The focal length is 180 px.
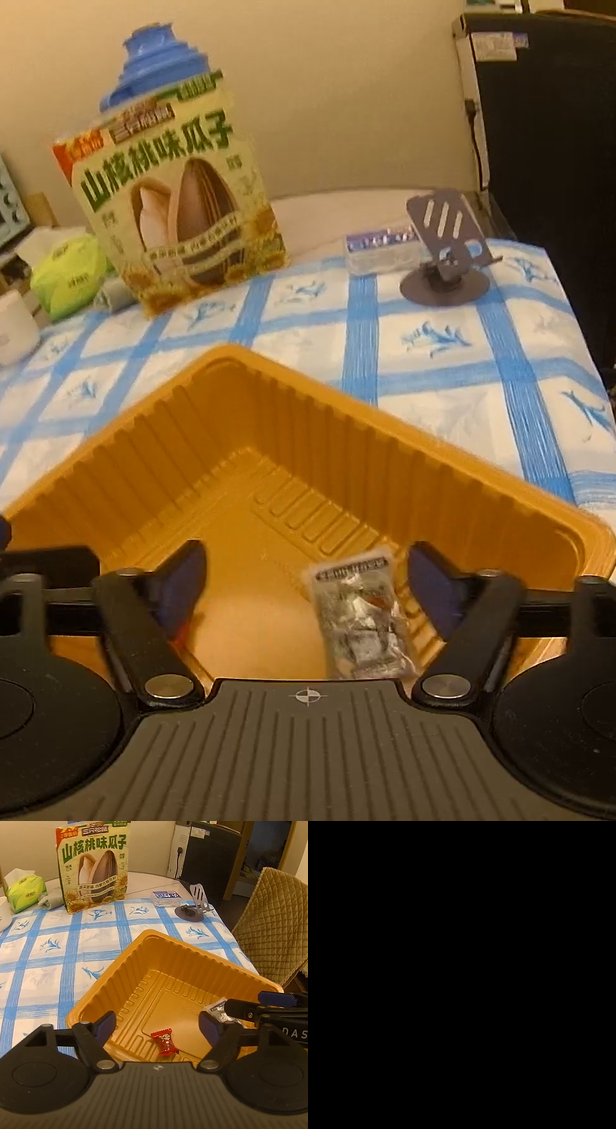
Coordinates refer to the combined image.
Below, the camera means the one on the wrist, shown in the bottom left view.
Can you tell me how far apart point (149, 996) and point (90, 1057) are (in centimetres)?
22.8

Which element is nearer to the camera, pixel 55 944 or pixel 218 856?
pixel 55 944

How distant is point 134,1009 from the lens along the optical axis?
0.27 metres

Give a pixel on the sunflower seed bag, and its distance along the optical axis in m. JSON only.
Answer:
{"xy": [94, 866], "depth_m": 0.367}

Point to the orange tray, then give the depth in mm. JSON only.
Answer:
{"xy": [153, 954], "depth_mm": 313}

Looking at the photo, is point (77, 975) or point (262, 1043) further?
point (77, 975)

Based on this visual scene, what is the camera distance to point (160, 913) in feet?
1.53

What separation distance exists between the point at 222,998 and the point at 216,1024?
7.43 inches

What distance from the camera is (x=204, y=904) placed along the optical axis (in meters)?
0.45

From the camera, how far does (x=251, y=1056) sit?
58 mm

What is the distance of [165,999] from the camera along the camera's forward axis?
0.956 ft

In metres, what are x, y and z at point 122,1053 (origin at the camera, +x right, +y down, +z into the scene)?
(-0.033, 0.080, 0.168)

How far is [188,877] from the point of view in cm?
80.5

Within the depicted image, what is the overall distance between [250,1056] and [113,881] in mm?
501

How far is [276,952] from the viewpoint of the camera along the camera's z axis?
25.18 inches

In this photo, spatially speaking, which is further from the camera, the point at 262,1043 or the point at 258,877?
the point at 258,877

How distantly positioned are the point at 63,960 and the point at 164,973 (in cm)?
20.2

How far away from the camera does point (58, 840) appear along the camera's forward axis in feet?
0.84

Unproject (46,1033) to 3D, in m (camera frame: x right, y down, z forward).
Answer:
(-0.059, 0.032, 0.081)
